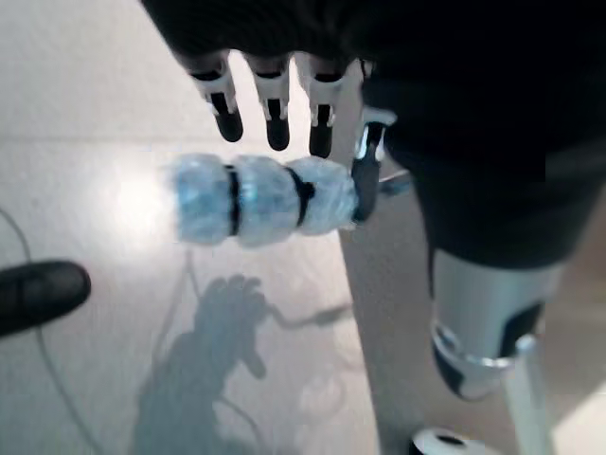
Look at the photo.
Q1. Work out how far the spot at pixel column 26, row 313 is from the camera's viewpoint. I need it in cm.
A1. 30.3

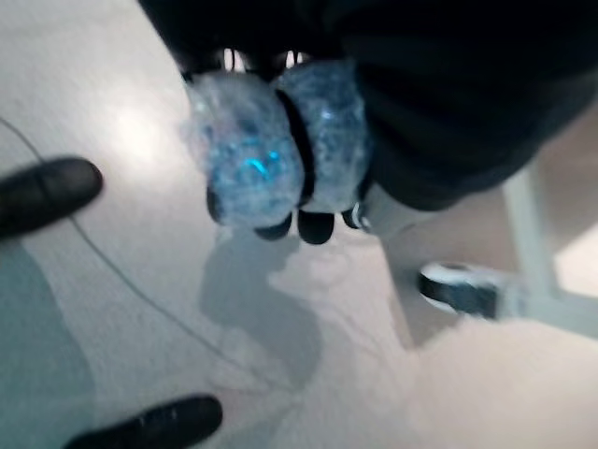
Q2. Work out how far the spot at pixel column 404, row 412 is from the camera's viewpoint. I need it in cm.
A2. 53.4

